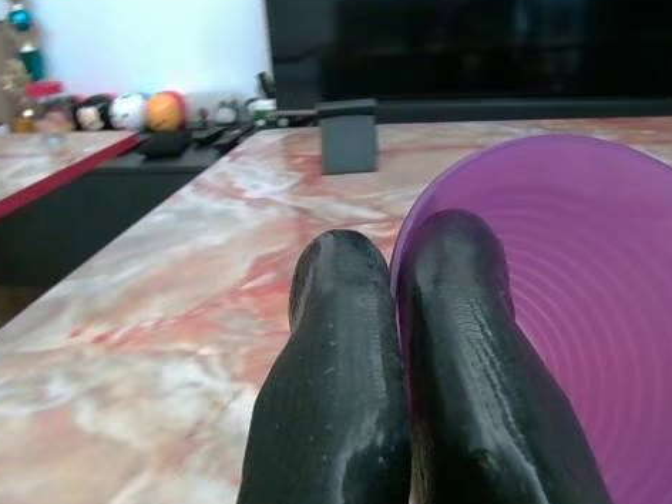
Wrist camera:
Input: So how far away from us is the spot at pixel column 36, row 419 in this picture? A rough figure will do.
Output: The spot at pixel column 36, row 419 sits about 32 centimetres away.
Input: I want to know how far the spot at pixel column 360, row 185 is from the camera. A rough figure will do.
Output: 64 centimetres, roughly.
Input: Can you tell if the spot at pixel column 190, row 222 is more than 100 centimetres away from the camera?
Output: Nope.
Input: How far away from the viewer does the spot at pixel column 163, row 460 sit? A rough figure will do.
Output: I'd estimate 28 centimetres.
